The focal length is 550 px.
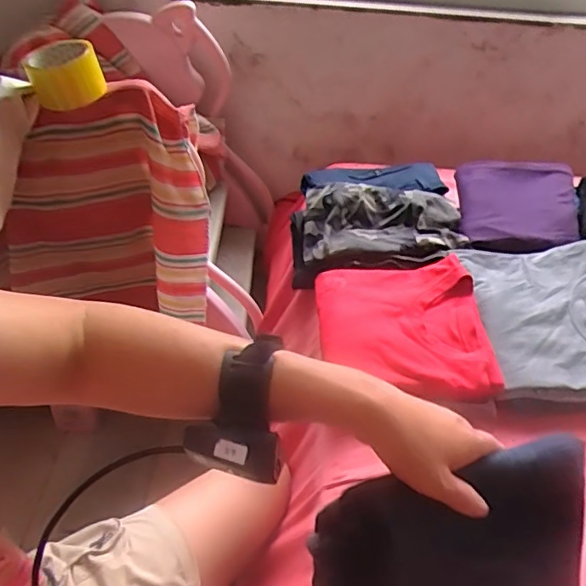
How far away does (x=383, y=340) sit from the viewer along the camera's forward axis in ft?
2.283

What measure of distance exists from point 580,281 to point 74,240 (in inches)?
30.13

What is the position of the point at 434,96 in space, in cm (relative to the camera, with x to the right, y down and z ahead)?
(31.5, -43.8, 122.0)

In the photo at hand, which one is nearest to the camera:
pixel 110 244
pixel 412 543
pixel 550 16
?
pixel 412 543

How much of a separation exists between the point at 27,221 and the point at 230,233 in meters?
0.592

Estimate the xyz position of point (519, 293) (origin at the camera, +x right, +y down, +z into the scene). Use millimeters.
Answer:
(324, 0, 784)

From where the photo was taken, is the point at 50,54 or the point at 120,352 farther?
the point at 50,54

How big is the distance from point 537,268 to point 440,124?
55.9 centimetres

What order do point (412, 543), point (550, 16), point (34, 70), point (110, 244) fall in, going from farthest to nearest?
point (550, 16)
point (110, 244)
point (34, 70)
point (412, 543)

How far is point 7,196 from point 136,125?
0.734ft

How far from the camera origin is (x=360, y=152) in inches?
52.22

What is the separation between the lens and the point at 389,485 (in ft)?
1.336

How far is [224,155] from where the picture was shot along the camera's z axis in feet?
3.928

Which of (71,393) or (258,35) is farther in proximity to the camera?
(258,35)

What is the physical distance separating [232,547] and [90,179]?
1.781ft

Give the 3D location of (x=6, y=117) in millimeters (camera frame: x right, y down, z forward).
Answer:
(-389, -237, 742)

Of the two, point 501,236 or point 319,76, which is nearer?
point 501,236

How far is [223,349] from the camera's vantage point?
396mm

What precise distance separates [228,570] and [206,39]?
915 mm

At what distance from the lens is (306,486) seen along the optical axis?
2.273ft

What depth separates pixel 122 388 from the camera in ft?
1.289

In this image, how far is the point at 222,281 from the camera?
3.191 feet

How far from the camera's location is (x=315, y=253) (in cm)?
86.8
